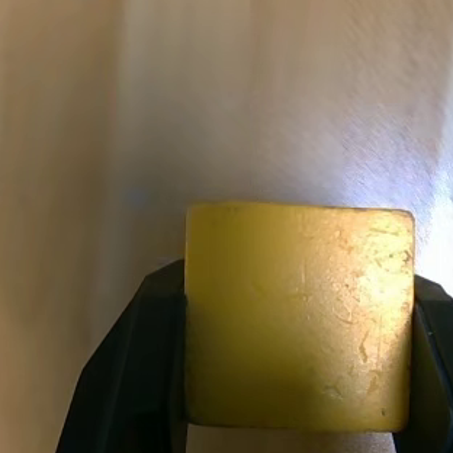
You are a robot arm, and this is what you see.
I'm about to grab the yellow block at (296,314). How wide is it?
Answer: 4 cm
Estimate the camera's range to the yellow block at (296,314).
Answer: About 9 cm.
